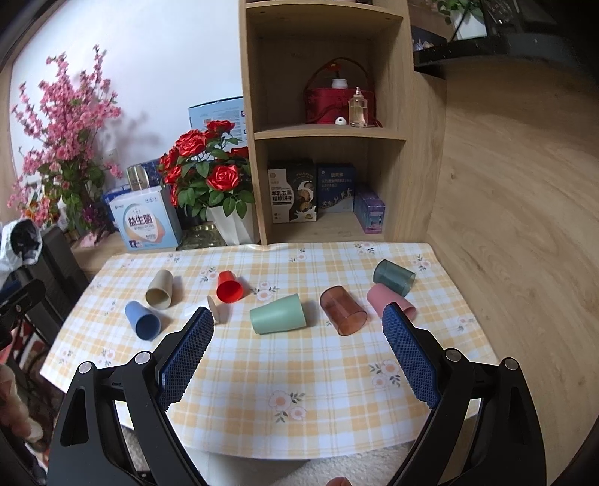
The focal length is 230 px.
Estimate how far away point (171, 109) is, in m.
0.759
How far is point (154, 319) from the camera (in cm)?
45.7
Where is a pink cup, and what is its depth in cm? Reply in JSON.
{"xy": [379, 296], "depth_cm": 46.8}
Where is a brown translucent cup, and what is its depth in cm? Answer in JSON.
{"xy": [348, 317], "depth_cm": 41.4}
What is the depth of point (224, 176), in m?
0.532
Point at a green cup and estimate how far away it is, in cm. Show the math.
Location: (283, 314)
Opposite edges: (273, 301), (281, 331)
Apparent span = √((281 − 273)² + (331 − 301)²) = 31 px
Physical span ≈ 6.3 cm
Distance from the camera = focal length × physical span / apparent span = 230 × 6.3 / 31 = 46.7 cm
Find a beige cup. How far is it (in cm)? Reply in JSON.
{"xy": [159, 294], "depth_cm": 53.7}
